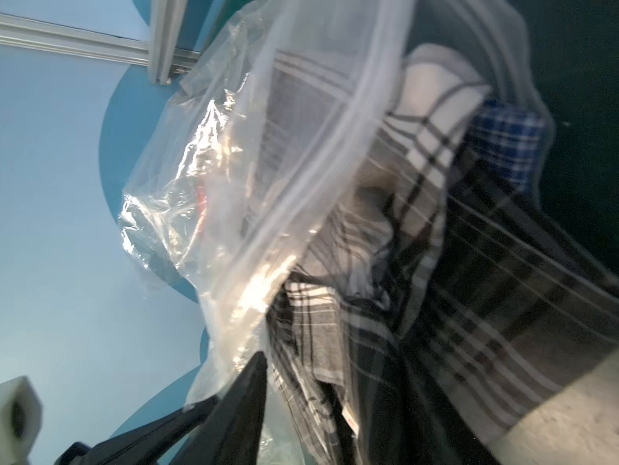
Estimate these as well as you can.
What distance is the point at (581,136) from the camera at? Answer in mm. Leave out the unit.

86

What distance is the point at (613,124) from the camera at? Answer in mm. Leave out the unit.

80

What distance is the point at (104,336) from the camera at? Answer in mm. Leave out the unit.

575

